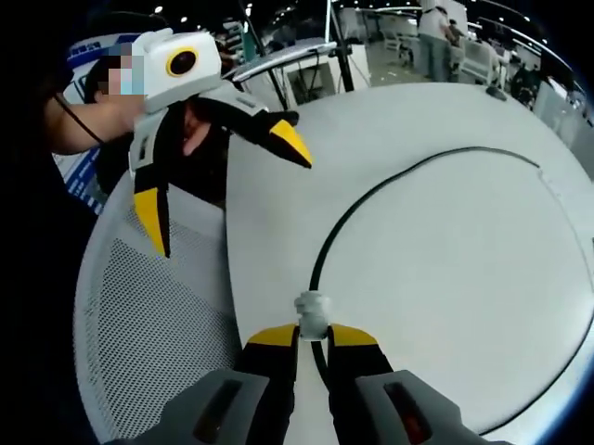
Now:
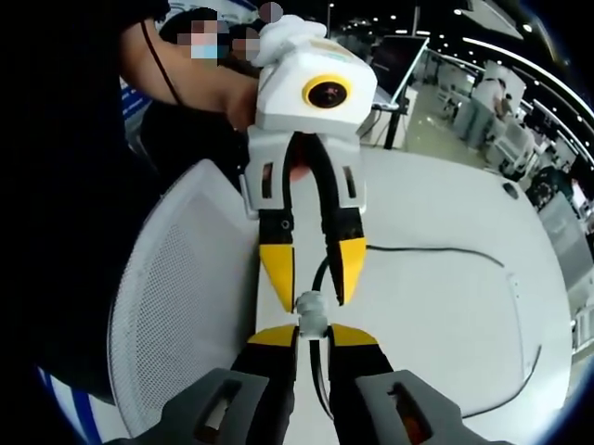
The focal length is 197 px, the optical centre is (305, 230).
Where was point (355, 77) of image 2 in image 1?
moved
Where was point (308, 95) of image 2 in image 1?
moved
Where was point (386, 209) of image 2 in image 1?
[364, 140]
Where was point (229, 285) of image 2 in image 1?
[199, 294]
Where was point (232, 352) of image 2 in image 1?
hidden
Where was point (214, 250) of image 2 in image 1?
[168, 258]
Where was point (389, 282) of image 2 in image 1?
[401, 219]
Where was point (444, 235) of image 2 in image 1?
[446, 146]
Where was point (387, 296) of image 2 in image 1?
[406, 238]
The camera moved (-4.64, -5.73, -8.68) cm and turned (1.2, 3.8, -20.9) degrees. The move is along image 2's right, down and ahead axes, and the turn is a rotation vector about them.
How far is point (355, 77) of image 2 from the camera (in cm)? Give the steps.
Match in image 1: it moved, so can't triangulate
Depth ≈ 8.2 cm
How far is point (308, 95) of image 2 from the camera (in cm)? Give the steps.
Match in image 1: it moved, so can't triangulate
Depth ≈ 9.1 cm
